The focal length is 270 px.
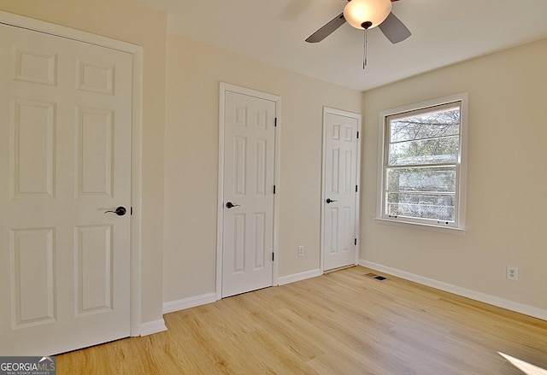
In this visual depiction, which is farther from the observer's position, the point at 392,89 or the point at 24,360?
the point at 392,89

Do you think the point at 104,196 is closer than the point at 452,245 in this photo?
Yes

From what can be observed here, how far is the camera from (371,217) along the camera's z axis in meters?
3.93

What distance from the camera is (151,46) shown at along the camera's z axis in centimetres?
216

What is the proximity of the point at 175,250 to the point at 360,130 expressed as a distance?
9.80ft

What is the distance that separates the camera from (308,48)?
8.87 feet

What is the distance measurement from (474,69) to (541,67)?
1.76 feet

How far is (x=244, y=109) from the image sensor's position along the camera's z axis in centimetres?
291

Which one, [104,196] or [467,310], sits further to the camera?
[467,310]

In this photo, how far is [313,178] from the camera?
3.52m

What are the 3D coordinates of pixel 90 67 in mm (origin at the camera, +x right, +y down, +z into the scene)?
(-1291, -843, 1933)

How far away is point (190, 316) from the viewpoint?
2445mm

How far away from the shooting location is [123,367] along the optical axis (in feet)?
5.75

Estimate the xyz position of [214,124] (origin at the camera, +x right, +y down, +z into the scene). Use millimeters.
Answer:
(-589, -627, 2721)

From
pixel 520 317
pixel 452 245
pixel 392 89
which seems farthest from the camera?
pixel 392 89

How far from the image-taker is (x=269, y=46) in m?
2.69

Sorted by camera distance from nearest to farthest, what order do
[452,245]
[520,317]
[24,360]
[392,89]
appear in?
[24,360], [520,317], [452,245], [392,89]

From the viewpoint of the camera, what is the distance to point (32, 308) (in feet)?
5.88

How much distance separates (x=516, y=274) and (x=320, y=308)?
190 cm

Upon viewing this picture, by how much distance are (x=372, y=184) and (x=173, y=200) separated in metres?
2.72

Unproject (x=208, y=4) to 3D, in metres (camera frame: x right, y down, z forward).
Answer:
(-0.49, -1.38, 2.08)

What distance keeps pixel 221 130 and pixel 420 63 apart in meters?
2.29

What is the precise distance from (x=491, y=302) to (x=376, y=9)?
9.69 ft
